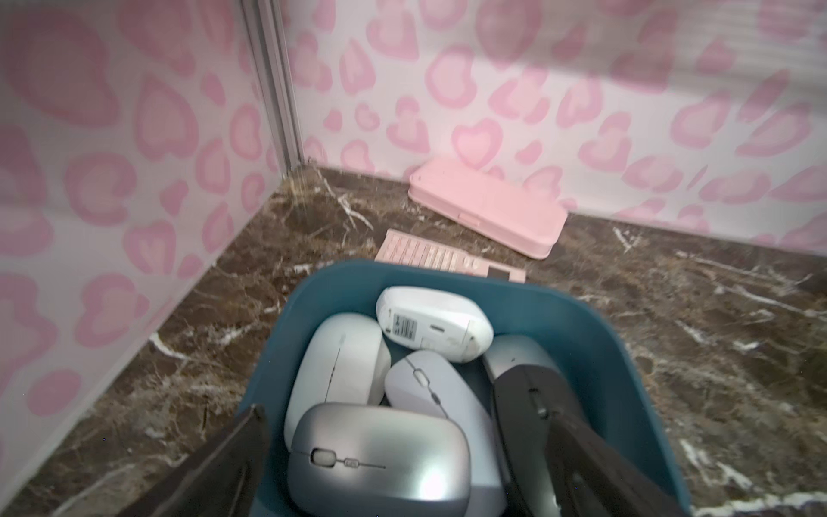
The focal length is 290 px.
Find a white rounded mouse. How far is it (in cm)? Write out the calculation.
Pixel: (434, 320)
Edges: (377, 303), (491, 339)
Size in pixels = √((491 - 377)² + (339 - 303)²) = 120 px
Actual size ≈ 9.7 cm
Depth = focal length · actual size / size in pixels = 290 · 9.7 / 120 = 23.4 cm
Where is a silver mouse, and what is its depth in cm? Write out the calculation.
Pixel: (377, 460)
Edges: (289, 459), (470, 459)
Size in pixels = 470 - 289 = 181 px
Actual size ≈ 11.0 cm
Depth = focal length · actual size / size in pixels = 290 · 11.0 / 181 = 17.6 cm
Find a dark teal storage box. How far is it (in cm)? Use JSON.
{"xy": [535, 311], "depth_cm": 25.4}
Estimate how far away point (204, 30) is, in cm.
30.7
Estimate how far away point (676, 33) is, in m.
0.300
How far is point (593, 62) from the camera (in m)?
0.328
